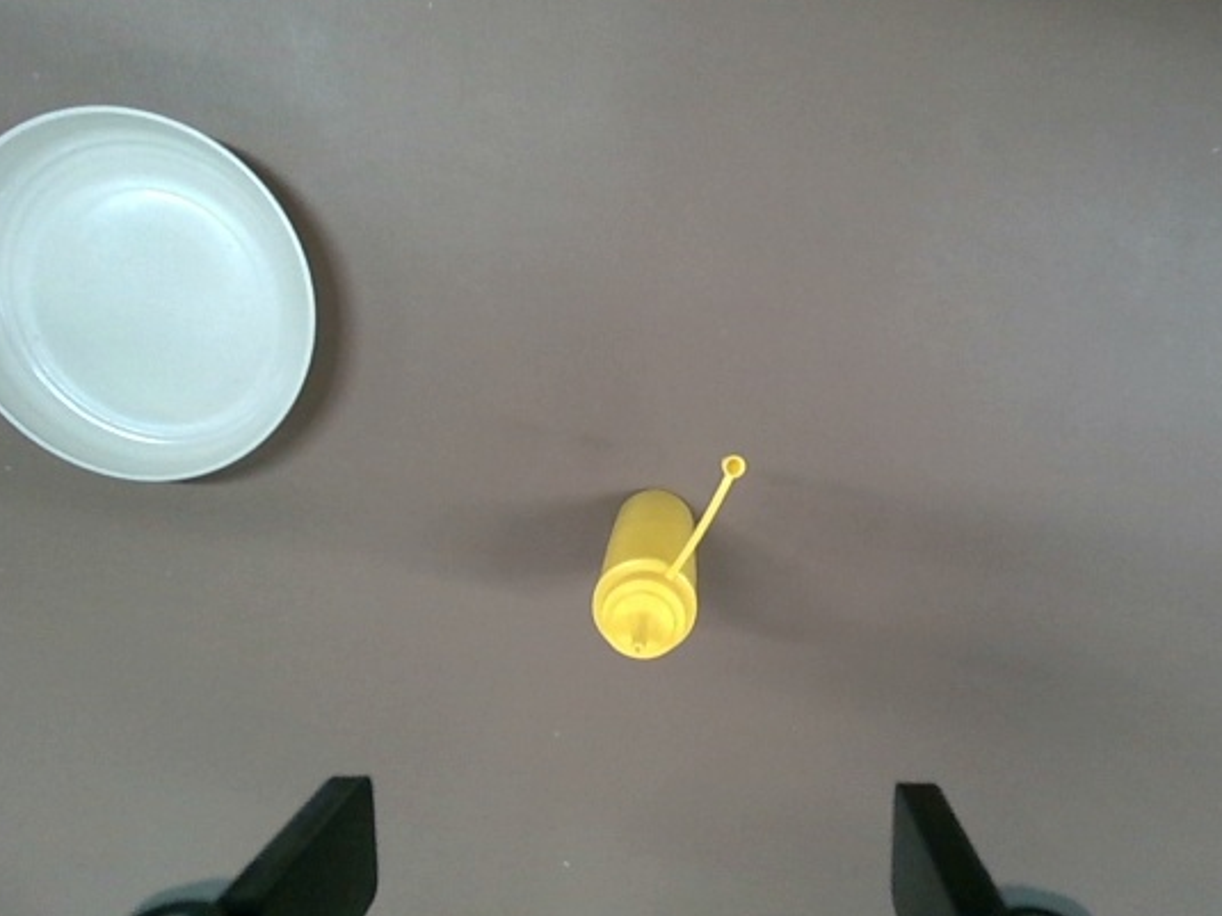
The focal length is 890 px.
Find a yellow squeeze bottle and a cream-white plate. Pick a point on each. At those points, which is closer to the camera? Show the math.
Yellow squeeze bottle: at (645, 601), depth ≈ 39.1 cm
Cream-white plate: at (138, 288), depth ≈ 49.3 cm
Depths: 39.1 < 49.3
Closer to the camera: yellow squeeze bottle
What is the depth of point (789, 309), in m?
0.51
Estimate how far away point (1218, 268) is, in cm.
51.1
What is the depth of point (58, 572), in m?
0.54
